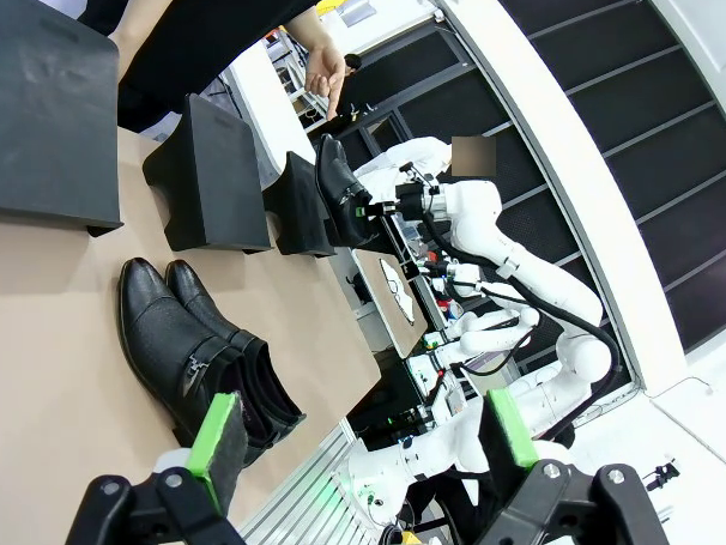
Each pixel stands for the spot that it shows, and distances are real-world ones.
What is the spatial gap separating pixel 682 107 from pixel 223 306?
4.67 metres

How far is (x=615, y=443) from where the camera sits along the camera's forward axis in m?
3.04

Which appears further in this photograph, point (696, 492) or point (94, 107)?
point (696, 492)

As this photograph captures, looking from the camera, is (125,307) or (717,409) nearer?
(125,307)

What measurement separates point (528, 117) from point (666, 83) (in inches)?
64.08

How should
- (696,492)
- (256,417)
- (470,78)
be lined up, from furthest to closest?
1. (470,78)
2. (696,492)
3. (256,417)

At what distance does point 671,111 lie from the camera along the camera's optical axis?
3.36 metres

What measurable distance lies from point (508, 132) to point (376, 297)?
9.092ft

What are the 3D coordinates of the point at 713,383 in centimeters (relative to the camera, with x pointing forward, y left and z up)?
(276.5, -300.2, -93.8)

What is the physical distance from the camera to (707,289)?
3.29 metres

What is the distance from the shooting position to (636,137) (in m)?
3.49

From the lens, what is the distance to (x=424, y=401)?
202.8 cm

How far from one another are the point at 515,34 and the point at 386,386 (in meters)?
3.71

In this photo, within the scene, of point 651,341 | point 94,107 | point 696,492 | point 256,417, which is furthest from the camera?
point 651,341

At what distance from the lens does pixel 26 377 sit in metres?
0.29

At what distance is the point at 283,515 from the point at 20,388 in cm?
60.4

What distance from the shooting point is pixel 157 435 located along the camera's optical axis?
1.357ft

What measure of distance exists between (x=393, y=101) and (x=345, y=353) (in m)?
3.79

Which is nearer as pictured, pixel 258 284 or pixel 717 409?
pixel 258 284

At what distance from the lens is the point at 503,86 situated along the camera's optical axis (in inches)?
151.51

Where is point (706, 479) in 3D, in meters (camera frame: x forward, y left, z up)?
(1.965, -2.258, -1.351)

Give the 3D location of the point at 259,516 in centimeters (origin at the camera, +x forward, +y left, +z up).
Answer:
(68.0, 18.7, -43.7)

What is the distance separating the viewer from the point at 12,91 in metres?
0.28
